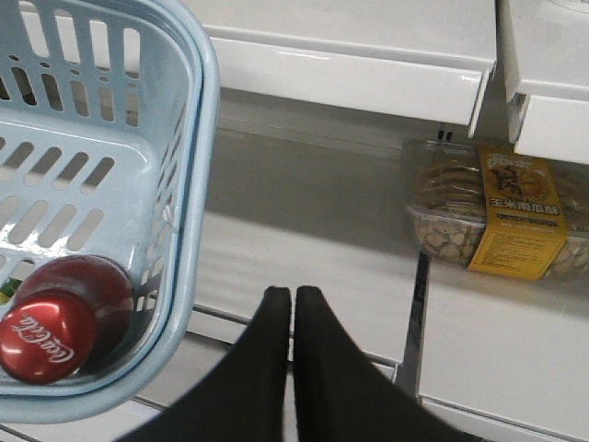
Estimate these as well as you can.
depth check: the surface at (339, 329) vs the surface at (129, 27), which is farther the surface at (129, 27)
Say how much deeper the surface at (16, 101) sits than the surface at (144, 339). [centimetres] 16.8 cm
Find out if the surface at (86, 112) is farther than 50 cm from the camera
(yes/no) no
Is the surface at (342, 33) out past 55 cm from the camera? (yes/no) no
